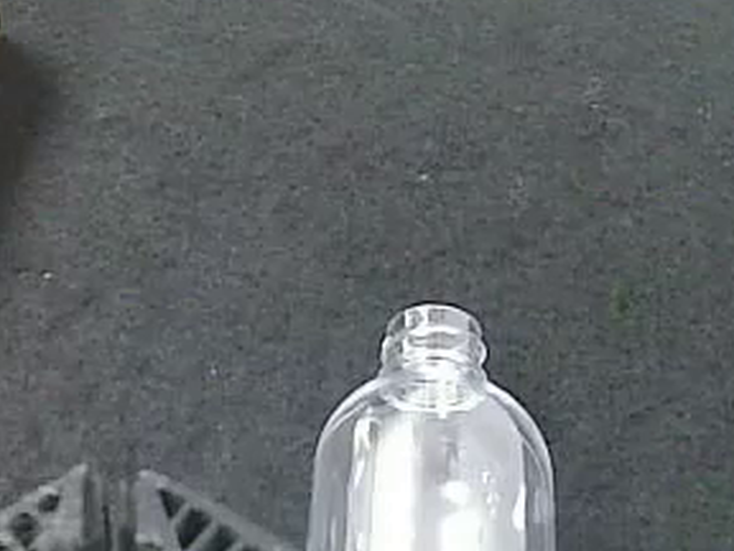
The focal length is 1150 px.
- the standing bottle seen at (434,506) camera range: 18.8cm
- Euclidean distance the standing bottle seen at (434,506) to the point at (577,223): 10.4cm
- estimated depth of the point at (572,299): 26.1cm
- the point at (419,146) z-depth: 28.7cm
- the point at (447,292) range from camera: 26.3cm
